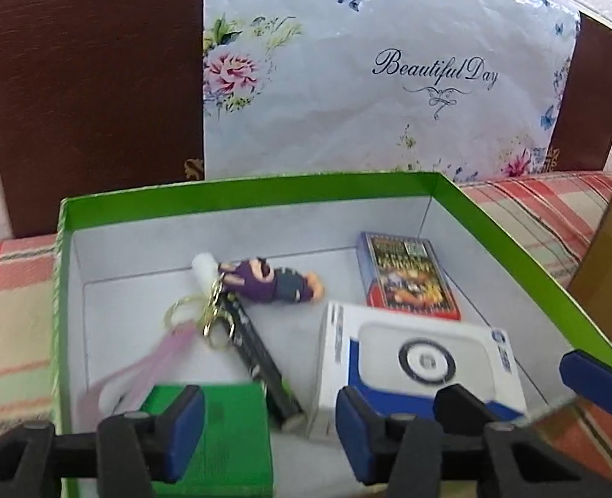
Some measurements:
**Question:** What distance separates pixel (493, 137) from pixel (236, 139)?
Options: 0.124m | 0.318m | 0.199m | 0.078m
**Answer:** 0.318m

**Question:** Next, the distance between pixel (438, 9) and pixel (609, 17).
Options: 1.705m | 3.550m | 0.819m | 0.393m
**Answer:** 0.393m

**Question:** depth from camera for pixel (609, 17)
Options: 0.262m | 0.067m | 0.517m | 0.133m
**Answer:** 0.517m

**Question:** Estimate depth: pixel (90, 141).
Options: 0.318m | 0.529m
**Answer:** 0.318m

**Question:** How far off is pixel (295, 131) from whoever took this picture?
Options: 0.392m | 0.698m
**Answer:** 0.392m

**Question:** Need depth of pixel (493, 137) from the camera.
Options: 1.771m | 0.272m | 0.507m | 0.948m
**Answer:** 0.507m

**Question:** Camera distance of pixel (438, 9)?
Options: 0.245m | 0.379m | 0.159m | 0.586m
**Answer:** 0.379m

